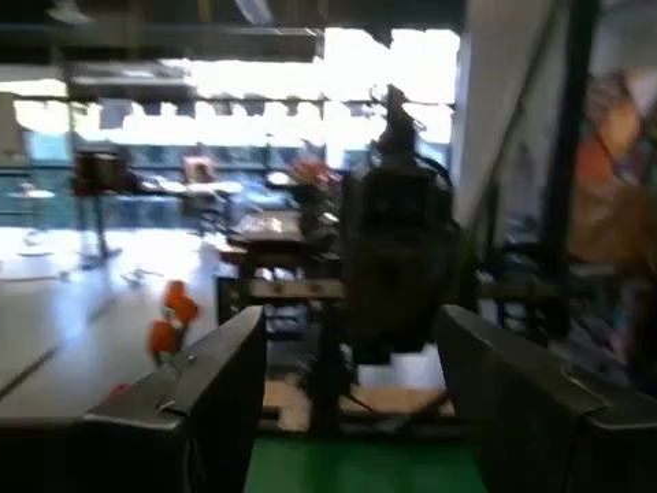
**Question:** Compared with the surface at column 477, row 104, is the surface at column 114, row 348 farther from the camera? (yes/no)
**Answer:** no

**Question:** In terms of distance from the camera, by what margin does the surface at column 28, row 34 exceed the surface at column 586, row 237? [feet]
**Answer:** roughly 5.7 ft

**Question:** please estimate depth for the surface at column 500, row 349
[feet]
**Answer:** roughly 0.3 ft

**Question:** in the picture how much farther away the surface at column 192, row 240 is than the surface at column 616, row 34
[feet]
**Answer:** roughly 3.2 ft

